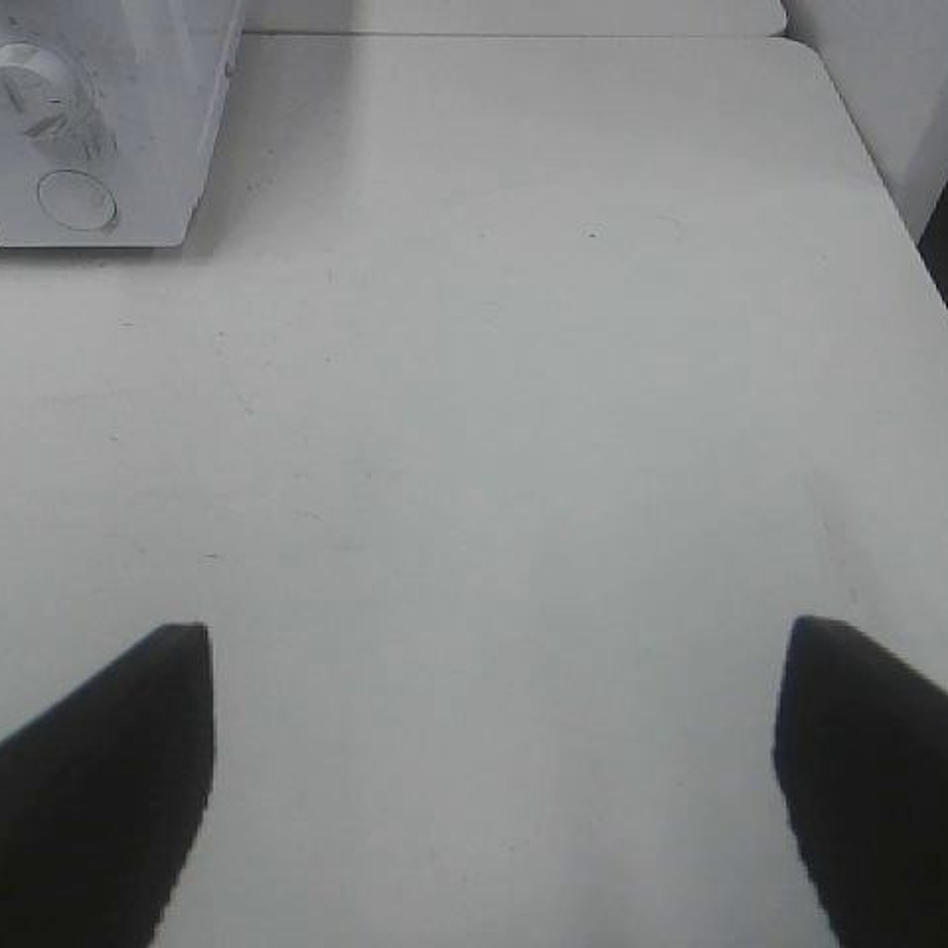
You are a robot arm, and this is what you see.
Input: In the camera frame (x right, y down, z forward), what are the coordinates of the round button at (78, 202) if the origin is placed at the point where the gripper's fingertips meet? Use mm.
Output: (-205, -145, 365)
